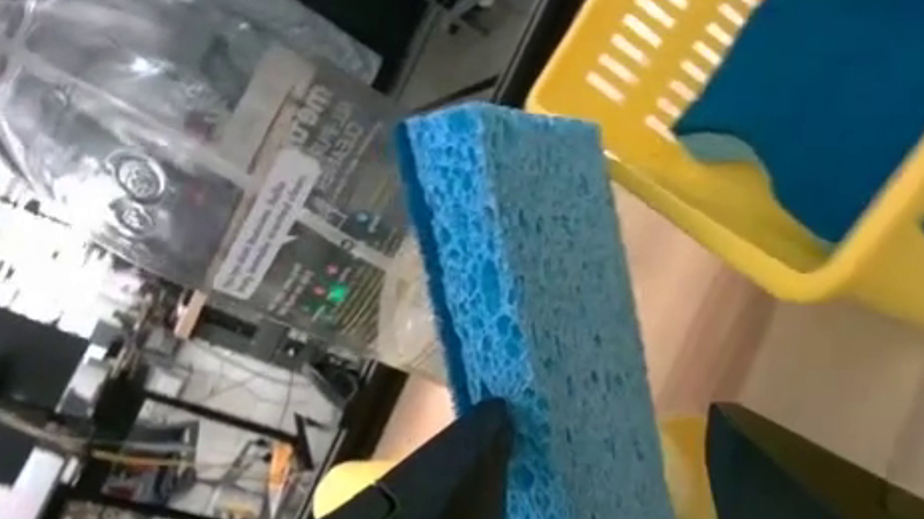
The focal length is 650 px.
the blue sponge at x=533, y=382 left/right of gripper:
Left
